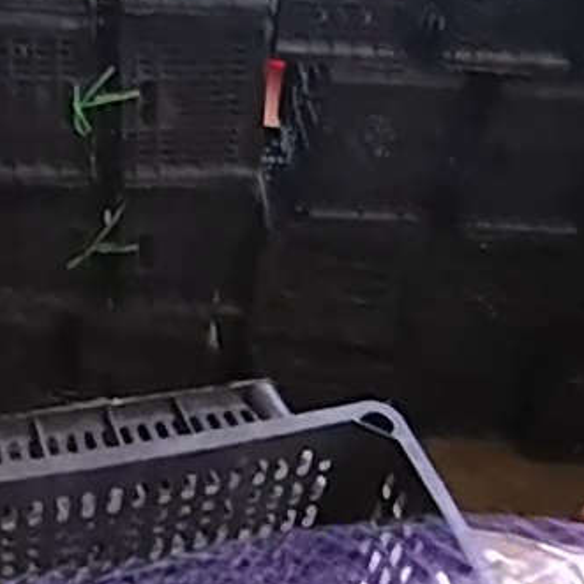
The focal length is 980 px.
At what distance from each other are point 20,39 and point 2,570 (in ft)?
3.09

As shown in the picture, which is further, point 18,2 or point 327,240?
point 327,240

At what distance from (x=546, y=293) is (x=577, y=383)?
19.8 cm

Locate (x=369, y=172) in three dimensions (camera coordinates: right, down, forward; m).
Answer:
(0.127, -0.201, 1.649)

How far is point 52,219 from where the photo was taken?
1.59 metres

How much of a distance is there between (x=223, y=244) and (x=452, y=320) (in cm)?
53.2

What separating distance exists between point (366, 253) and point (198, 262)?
0.960 ft

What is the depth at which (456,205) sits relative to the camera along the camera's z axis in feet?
5.64

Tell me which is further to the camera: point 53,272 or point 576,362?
point 576,362

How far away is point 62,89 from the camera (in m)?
1.43

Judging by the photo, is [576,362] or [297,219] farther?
[576,362]

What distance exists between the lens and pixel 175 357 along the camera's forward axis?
181.9 cm

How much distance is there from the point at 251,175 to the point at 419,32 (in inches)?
13.54

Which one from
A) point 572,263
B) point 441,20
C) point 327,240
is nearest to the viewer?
point 441,20

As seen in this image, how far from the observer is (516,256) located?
1895 mm

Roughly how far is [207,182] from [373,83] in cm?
30.8

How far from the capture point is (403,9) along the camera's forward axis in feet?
4.96

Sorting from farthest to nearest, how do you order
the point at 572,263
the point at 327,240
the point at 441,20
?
the point at 572,263 > the point at 327,240 > the point at 441,20

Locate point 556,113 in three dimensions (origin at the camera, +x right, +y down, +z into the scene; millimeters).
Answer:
(432, -295, 1653)

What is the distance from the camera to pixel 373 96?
158.2 centimetres

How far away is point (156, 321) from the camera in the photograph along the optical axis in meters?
1.76

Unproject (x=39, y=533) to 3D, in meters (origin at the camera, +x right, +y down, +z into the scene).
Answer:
(-0.171, 0.163, 0.654)

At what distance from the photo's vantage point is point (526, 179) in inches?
67.10
